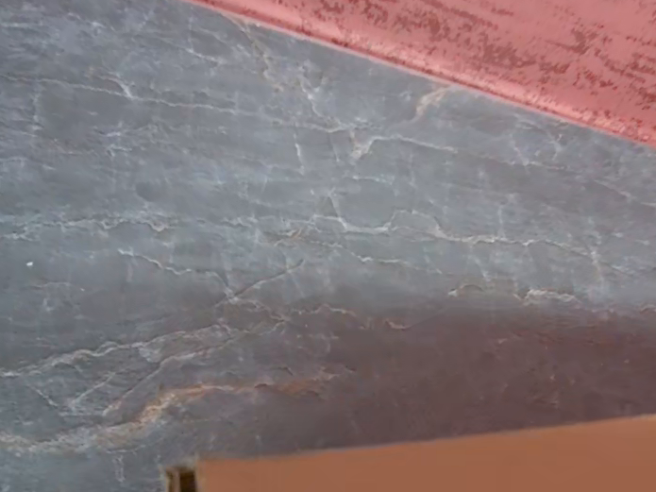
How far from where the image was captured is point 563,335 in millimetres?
360

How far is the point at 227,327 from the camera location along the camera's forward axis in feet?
1.068

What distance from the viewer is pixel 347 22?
495 mm

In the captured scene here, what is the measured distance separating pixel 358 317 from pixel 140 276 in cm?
11.0

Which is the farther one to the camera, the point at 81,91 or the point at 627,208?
the point at 627,208

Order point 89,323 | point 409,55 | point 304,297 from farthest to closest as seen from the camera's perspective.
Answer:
point 409,55
point 304,297
point 89,323

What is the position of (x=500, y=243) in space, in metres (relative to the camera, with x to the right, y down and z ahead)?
(0.111, -0.001, 0.395)

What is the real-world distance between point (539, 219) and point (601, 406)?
129 millimetres

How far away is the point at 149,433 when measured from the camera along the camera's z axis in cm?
28.8

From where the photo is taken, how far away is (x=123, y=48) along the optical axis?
0.430 metres

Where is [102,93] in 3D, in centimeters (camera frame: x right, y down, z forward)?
(-12.4, -7.8, 40.5)

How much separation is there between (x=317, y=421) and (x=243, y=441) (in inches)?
1.39

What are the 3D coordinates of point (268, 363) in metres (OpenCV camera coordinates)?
(-0.027, 0.055, 0.318)

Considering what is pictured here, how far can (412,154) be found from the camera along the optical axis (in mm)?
427

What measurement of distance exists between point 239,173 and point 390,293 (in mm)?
109

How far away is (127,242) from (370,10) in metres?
0.248

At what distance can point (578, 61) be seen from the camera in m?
0.481

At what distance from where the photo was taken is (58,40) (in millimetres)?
423

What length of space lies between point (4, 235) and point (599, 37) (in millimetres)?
400

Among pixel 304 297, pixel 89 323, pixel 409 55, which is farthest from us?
pixel 409 55

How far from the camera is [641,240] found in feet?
1.385

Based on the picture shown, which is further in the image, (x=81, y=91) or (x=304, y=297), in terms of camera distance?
(x=81, y=91)

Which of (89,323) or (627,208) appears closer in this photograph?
(89,323)
